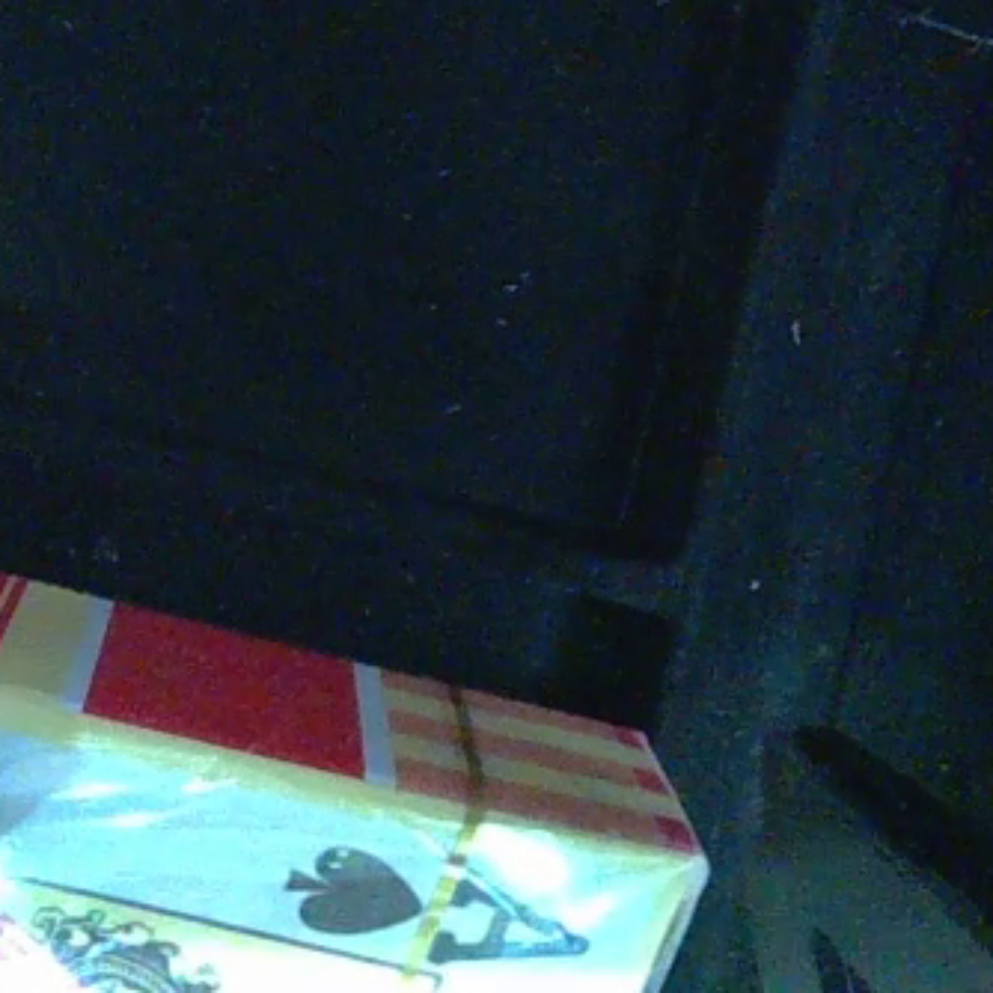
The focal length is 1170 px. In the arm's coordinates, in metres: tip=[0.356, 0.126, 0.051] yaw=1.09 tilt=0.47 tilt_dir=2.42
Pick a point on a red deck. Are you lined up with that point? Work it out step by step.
Red deck: pixel (233, 709)
Where the gripper would land: (350, 791)
Gap right in the picture ≈ -0.010 m
Gap up in the picture ≈ 0.006 m
Picture right, in the arm's axes = (cos(yaw), sin(yaw)) = (cos(1.09), sin(1.09)) = (0.462, 0.887)
Picture up, in the arm's axes = (-sin(yaw), cos(yaw)) = (-0.887, 0.462)
Move = gap right × picture right + gap up × picture up = -0.010 × (0.462, 0.887) + 0.006 × (-0.887, 0.462) = (-0.010, -0.006) m
Target = tip + move = (0.356, 0.126) + (-0.010, -0.006) = (0.346, 0.120) m
Length of the move = √((-0.010)² + (-0.006)²) = 0.012 m
Lined up (within 0.02 m)? 0.012 < 0.02, so yes
